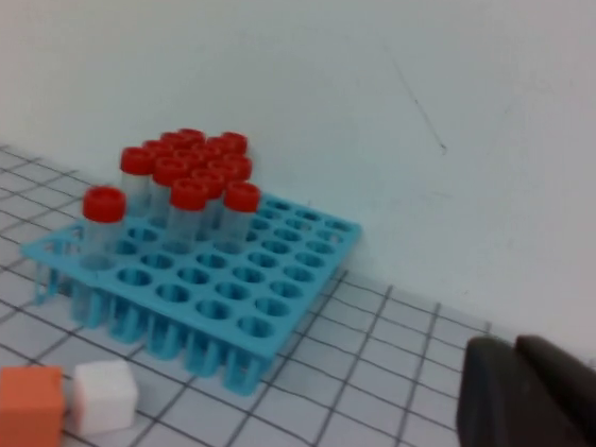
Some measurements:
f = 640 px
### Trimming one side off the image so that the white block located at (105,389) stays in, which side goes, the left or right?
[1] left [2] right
2

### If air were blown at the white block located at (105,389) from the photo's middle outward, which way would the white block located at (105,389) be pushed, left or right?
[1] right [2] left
2

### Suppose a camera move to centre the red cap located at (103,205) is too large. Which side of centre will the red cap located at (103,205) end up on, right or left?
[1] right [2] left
1

